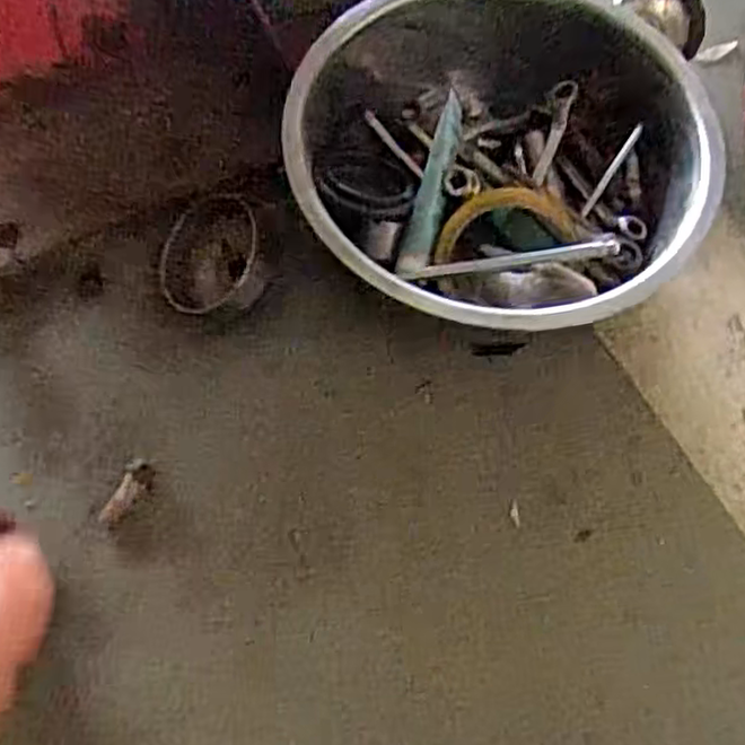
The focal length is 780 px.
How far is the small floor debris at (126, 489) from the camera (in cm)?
49.7
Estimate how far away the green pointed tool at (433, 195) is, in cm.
50.8
